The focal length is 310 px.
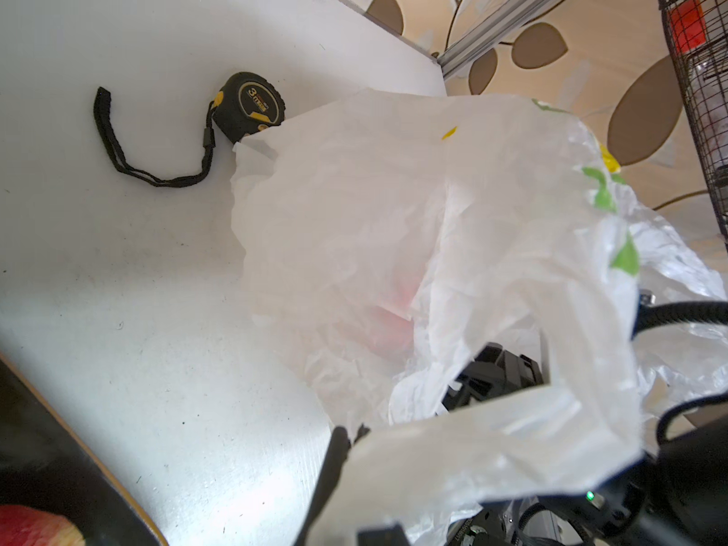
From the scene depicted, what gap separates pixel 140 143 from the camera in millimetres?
235

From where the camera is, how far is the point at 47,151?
0.643ft

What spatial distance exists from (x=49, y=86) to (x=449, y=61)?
0.676m

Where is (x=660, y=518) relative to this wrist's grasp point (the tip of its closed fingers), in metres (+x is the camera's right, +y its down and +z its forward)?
(0.156, 0.068, 0.067)

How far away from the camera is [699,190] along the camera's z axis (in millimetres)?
455

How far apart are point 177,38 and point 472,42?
57.5cm

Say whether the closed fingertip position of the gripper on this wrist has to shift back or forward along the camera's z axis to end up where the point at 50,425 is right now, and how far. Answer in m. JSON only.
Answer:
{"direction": "forward", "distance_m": 0.069}

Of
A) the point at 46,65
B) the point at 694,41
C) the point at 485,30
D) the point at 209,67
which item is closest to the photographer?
the point at 46,65

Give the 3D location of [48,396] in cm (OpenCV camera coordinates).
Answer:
(-19.0, 7.0, 17.7)

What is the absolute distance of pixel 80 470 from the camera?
6.63 inches

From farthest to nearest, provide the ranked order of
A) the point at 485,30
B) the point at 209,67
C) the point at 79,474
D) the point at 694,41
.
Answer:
the point at 485,30 > the point at 694,41 > the point at 209,67 > the point at 79,474

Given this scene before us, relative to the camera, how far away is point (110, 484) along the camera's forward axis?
0.574 ft

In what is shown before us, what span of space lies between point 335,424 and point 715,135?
0.508 m

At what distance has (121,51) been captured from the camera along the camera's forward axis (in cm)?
23.7

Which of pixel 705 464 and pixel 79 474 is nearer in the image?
pixel 705 464

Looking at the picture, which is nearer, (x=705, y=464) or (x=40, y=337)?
(x=705, y=464)

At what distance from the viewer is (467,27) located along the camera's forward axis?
0.604 meters

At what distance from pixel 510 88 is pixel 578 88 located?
4.62 inches

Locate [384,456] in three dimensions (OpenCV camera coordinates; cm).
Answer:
(0.5, 4.6, 8.2)

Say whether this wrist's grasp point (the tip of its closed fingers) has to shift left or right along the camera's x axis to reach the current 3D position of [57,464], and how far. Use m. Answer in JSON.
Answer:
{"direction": "left", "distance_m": 0.166}

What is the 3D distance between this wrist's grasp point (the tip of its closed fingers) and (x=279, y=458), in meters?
0.213

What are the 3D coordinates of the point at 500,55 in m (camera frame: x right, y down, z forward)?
(0.274, -0.409, 0.619)

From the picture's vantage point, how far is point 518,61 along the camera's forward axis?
1.963ft

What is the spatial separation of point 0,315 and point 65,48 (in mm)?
180

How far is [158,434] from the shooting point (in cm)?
21.1

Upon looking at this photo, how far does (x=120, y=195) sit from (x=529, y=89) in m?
0.677

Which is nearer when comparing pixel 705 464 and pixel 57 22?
pixel 705 464
